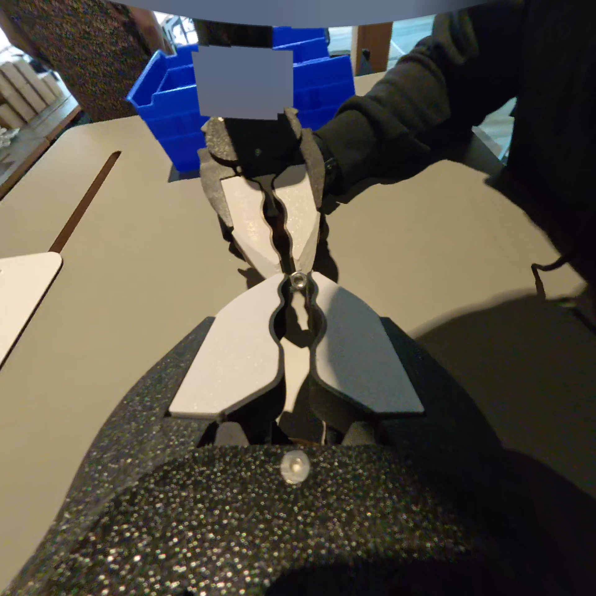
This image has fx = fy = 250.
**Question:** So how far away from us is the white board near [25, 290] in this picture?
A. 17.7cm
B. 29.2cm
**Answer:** B

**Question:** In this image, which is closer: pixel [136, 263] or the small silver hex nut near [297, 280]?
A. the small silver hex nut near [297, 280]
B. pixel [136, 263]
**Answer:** A

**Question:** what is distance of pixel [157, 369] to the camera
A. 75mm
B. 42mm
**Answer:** A

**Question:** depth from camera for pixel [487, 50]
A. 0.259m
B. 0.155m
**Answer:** A

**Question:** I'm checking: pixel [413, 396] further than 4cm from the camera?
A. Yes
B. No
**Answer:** A

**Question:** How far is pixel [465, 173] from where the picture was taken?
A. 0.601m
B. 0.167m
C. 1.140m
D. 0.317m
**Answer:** D

